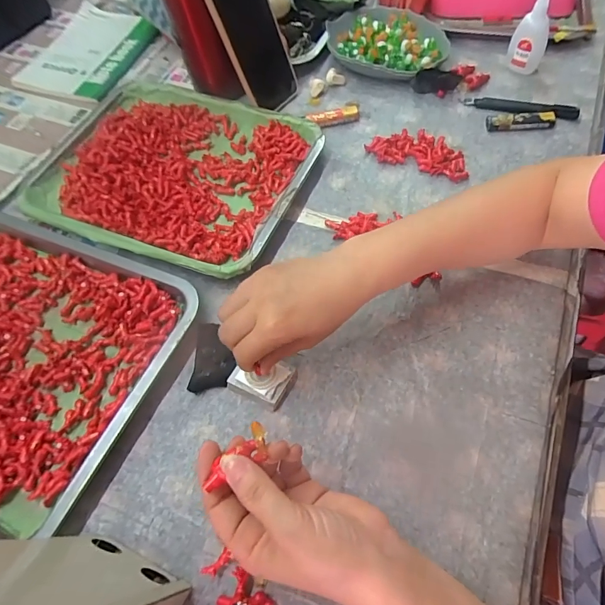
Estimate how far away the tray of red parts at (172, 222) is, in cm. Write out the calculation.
Opposite edges: (34, 181), (263, 249)
Real size ≈ 28.1 cm
Size in pixels = sqrt((263 - 34)^2 + (249 - 181)^2) = 239 px
Focal length ≈ 380 px
Depth = focal length * real size / size in pixels = 380 * 28.1 / 239 = 44.7 cm
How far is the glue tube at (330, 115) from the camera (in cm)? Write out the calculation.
Opposite edges: (306, 120), (359, 108)
Real size ≈ 6.9 cm
Size in pixels = sqrt((359 - 306)^2 + (120 - 108)^2) = 54 px
Depth = focal length * real size / size in pixels = 380 * 6.9 / 54 = 48.6 cm
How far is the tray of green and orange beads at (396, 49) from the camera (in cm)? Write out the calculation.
Opposite edges: (327, 36), (449, 49)
Real size ≈ 17.1 cm
Size in pixels = sqrt((449 - 327)^2 + (49 - 36)^2) = 123 px
Depth = focal length * real size / size in pixels = 380 * 17.1 / 123 = 52.8 cm
